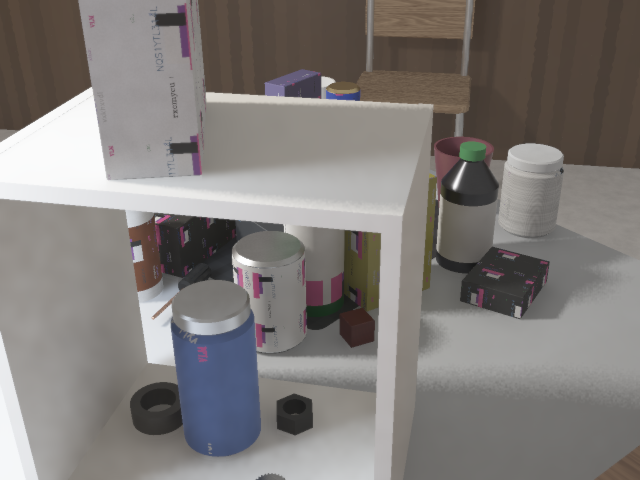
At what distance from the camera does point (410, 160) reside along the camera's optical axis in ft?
1.56

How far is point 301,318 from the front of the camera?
786mm

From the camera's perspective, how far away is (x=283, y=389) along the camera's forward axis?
0.72 m

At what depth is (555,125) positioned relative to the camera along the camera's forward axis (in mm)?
3315

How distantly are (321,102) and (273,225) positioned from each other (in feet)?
1.14

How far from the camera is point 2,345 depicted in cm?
51.9

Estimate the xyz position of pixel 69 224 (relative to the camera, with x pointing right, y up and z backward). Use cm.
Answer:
(-19.5, 1.2, -58.8)

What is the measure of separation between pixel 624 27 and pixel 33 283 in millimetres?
3045

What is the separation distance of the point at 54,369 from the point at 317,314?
330 millimetres

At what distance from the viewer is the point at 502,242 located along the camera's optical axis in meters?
1.00

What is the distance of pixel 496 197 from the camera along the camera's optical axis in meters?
0.90

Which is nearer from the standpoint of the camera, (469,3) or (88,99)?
(88,99)

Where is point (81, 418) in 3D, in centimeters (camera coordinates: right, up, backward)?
(-20.1, -15.0, -63.6)

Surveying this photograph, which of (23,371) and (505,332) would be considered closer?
(23,371)

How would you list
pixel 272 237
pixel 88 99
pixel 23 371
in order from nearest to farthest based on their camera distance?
1. pixel 23 371
2. pixel 88 99
3. pixel 272 237

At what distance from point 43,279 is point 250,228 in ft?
1.30

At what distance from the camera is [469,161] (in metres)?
0.88
